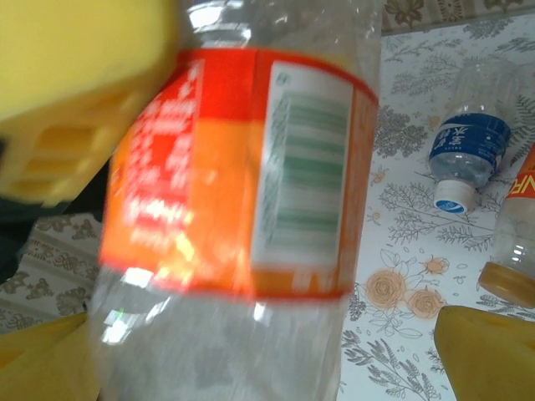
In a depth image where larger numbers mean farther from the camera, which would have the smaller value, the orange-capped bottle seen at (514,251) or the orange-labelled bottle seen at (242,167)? The orange-labelled bottle
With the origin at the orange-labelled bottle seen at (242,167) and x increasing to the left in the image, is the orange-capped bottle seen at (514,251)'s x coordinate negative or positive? Negative
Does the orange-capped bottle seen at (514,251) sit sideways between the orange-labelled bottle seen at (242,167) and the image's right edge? Yes
